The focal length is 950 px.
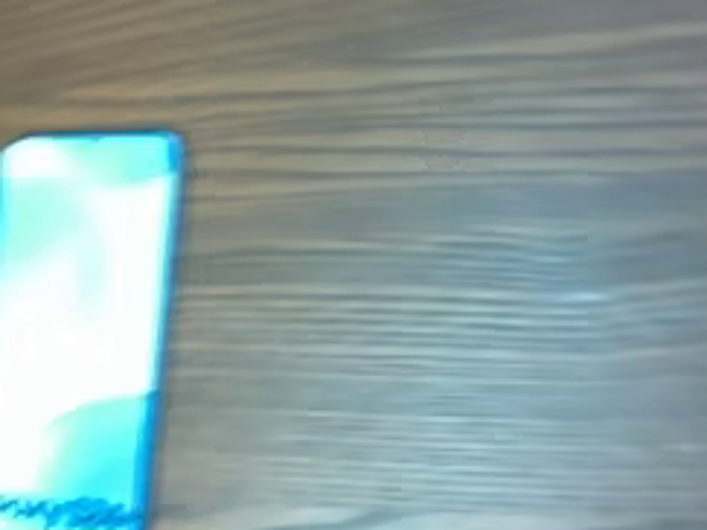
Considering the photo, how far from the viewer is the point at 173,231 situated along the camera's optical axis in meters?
0.35

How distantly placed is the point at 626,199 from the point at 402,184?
0.232ft

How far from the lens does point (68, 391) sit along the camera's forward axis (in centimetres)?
33.4

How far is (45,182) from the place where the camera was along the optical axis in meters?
0.36

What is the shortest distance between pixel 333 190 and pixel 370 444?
0.09 metres

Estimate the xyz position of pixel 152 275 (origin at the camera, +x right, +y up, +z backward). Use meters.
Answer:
(-0.074, -0.003, -0.344)

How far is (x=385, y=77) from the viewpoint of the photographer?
1.183ft

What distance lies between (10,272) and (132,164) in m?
0.06

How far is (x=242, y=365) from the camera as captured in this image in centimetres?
33.5

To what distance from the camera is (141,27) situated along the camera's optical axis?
0.38m

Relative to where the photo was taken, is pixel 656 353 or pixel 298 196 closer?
pixel 656 353

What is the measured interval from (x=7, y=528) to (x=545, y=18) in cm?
26.4

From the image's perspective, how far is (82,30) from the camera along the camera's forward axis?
1.252 ft

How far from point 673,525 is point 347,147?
0.16m

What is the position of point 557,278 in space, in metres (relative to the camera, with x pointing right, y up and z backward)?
(0.063, -0.005, -0.334)

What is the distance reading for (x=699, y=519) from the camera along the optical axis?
309mm

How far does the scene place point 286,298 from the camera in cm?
34.0

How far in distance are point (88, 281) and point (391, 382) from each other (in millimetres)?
116

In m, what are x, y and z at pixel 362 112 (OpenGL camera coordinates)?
(0.001, 0.055, -0.358)

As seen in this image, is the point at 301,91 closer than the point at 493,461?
No

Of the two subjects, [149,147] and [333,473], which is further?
[149,147]
